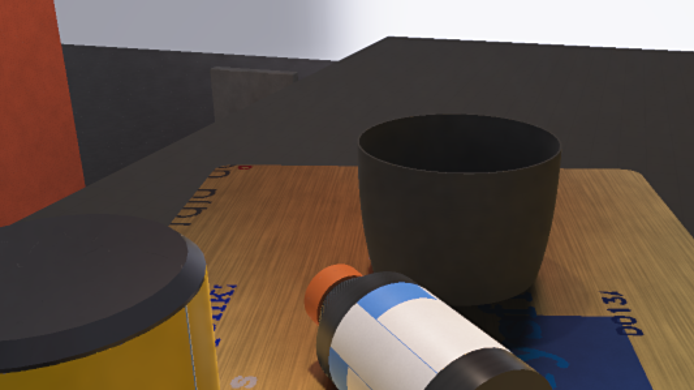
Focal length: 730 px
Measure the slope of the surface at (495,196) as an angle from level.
89 deg
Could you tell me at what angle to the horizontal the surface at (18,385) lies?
90 deg
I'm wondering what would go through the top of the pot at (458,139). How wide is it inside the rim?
107 mm
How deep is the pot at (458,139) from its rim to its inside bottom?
73 mm
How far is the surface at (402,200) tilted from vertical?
1 deg
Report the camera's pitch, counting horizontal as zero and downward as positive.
21 deg
